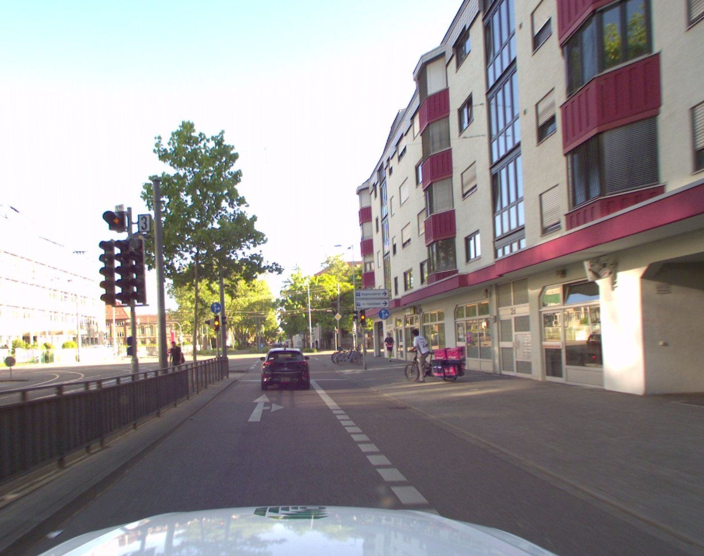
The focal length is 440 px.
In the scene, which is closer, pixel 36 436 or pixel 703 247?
pixel 36 436

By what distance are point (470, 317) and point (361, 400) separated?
9.42 m

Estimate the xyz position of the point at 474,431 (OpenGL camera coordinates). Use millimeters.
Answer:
(1984, -2528, -7430)

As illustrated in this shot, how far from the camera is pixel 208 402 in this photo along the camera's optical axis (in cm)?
1081

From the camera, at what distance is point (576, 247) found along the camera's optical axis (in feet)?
37.1

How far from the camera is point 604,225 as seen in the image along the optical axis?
10491mm

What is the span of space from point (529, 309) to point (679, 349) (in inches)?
182

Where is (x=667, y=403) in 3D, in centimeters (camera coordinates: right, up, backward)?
(602, -248, -937)

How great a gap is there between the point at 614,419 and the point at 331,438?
16.1ft

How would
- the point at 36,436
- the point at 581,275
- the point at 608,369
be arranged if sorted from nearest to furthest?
the point at 36,436 → the point at 608,369 → the point at 581,275

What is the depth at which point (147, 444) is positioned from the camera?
19.0 feet

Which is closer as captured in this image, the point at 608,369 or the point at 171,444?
the point at 171,444

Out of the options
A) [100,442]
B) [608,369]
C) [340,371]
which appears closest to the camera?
[100,442]

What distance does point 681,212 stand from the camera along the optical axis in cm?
869

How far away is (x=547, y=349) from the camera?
1469 centimetres

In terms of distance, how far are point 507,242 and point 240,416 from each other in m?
12.0

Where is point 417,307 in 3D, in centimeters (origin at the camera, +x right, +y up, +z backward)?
(364, -183, -2716)

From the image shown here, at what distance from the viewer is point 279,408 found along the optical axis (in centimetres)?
1021

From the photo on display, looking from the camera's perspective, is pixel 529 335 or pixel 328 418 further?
pixel 529 335

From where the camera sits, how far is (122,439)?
241 inches

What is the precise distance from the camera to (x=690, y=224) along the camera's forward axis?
949cm

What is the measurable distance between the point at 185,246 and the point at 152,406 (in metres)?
8.75

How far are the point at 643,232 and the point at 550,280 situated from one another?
452cm
